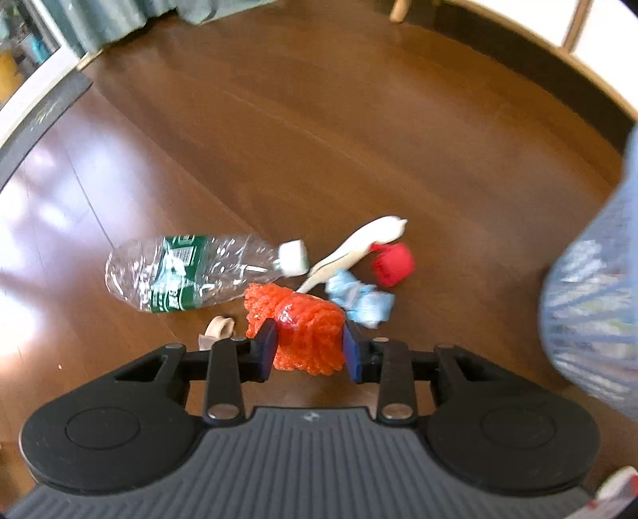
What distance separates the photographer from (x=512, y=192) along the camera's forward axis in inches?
12.06

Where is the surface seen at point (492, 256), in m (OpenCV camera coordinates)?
(0.197, -0.006, 0.282)

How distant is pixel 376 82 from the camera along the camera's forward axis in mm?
399

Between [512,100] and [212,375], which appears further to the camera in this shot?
[512,100]

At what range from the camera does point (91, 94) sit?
552 millimetres

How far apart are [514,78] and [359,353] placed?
24.34 inches

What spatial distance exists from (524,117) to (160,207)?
57.6cm

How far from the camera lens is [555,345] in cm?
20.2

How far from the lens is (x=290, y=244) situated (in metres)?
0.297

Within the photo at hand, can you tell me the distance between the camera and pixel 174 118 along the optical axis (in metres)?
0.424

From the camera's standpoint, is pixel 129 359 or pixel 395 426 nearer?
pixel 395 426

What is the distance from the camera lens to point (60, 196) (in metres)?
0.411

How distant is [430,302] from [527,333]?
0.120 m

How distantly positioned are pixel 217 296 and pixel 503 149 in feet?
1.355

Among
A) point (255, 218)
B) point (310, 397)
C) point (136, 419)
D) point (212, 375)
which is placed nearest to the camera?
point (136, 419)

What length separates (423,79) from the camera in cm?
39.6

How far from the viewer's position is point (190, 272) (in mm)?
290

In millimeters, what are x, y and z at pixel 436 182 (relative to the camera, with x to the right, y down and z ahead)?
(147, -94, 322)

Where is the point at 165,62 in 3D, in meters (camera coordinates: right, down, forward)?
(-0.348, -0.474, 0.526)

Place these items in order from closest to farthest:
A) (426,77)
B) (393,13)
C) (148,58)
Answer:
(426,77), (393,13), (148,58)

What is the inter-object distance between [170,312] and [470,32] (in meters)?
0.803

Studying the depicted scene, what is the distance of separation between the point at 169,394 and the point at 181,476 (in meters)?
0.032

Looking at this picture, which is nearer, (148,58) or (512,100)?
(512,100)
